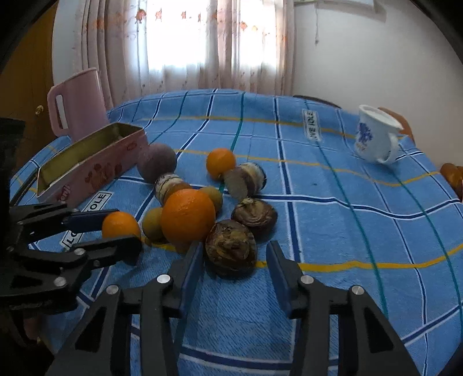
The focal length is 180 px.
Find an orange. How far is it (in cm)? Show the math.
Position in the image: (220, 159)
Edges: (207, 171), (232, 152)
Span in the image = √((232 − 207)² + (171 − 152)²) = 31 px
Real span ≈ 3.6 cm
Depth = focal length × real span ÷ span in the image = 180 × 3.6 ÷ 31 = 20.9 cm
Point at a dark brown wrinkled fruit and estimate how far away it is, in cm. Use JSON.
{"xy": [230, 244], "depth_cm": 11.1}
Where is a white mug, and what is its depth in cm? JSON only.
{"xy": [376, 143], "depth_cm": 23.5}
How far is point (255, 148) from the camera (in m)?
0.27
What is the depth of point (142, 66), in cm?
77.5
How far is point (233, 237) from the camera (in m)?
0.11
